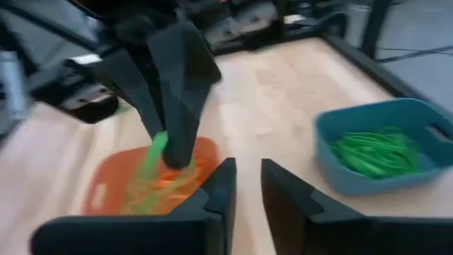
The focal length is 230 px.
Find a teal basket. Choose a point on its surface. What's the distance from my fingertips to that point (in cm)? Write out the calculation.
Where the fingertips would meet: pixel (250, 168), depth ≈ 10.9 cm
Teal basket: pixel (406, 113), depth ≈ 30.9 cm
Ahead = object depth − fingertip depth = 30.9 − 10.9 = 20.0 cm
Right of the fingertips ≈ 23.1 cm
Down from the fingertips ≈ -3.9 cm
Distance = √(ahead² + right² + down²) = √(20.0² + 23.1² + (-3.9)²) = 30.8 cm
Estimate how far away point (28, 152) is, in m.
0.408
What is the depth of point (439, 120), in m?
0.277
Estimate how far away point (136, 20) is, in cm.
14.4
